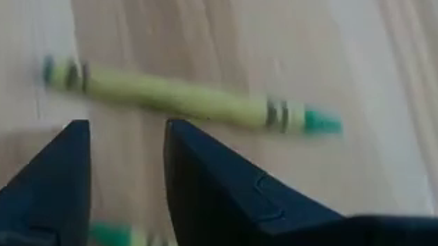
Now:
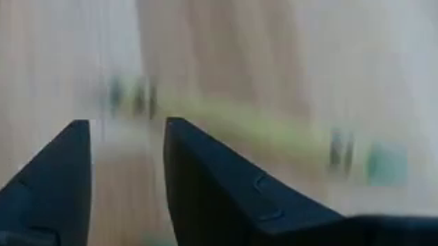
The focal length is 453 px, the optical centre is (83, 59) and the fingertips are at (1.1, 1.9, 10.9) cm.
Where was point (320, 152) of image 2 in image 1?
[258, 117]
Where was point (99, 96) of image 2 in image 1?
[32, 76]
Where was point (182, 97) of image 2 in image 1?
[119, 71]
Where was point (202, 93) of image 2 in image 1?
[138, 66]
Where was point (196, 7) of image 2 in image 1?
out of view
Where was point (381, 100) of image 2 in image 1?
[315, 62]
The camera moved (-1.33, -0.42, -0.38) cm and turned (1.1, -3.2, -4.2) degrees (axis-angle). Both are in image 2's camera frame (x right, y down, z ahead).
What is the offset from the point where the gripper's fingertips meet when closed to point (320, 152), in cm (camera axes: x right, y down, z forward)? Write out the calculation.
Match in image 1: (258, 117)
Lens distortion: small
With the camera's turn undone = (258, 117) rotated by (-1.1, 3.2, 4.2) degrees = (283, 141)
Shift in x = 283 - 320 = -37 px
Pixels from centre = 283 - 83 = 200 px
Depth = (focal length * move right - pixels from centre * move ahead) / shift = (453 * (-1.33) - 200 * (-0.38)) / (-37) = (-602.49 - (-76)) / (-37) = -526.49 / (-37) = 14.2 cm
Right of the camera = (x - centre x) * depth / focal length = (320 - 83) * 14.2 / 453 = 7.4 cm
Down from the camera = (y - centre y) * depth / focal length = (152 - 59) * 14.2 / 453 = 2.9 cm
From the fingertips = (right, down, depth) - fingertips = (7.4, 2.9, 14.2) - (1.1, 1.9, 10.9) = (6.3, 1.0, 3.3) cm
Between the fingers? no
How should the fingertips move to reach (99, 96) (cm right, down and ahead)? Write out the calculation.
Match in image 1: (32, 76)
Lens distortion: small
With the camera's turn undone = (32, 76) rotated by (-1.1, 3.2, 4.2) degrees = (56, 82)
Shift in x = 56 - 99 = -43 px
Pixels from centre = 56 - 83 = -27 px
Depth = (focal length * move right - pixels from centre * move ahead) / shift = (453 * (-1.33) - (-27) * (-0.38)) / (-43) = (-602.49 - 10.26) / (-43) = -612.75 / (-43) = 14.2 cm
Right of the camera = (x - centre x) * depth / focal length = (99 - 83) * 14.2 / 453 = 0.5 cm
Down from the camera = (y - centre y) * depth / focal length = (96 - 59) * 14.2 / 453 = 1.2 cm
From the fingertips = (right, down, depth) - fingertips = (0.5, 1.2, 14.2) - (1.1, 1.9, 10.9) = (-0.6, -0.7, 3.3) cm
Between the fingers? no
